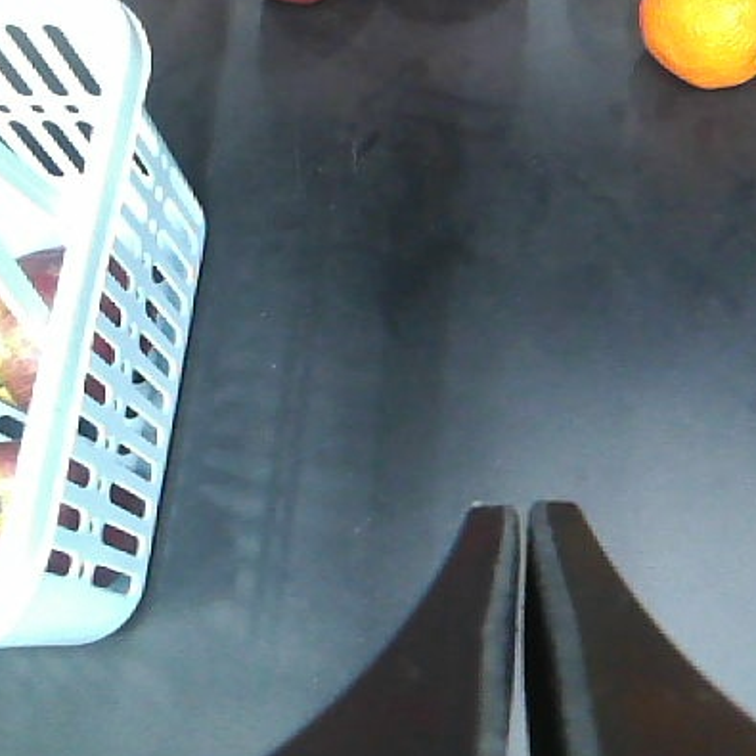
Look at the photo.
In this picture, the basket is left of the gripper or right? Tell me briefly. Left!
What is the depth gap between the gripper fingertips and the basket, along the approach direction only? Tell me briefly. 0.30m in the pointing direction.
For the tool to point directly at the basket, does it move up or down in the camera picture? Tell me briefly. Up, in its own frame.
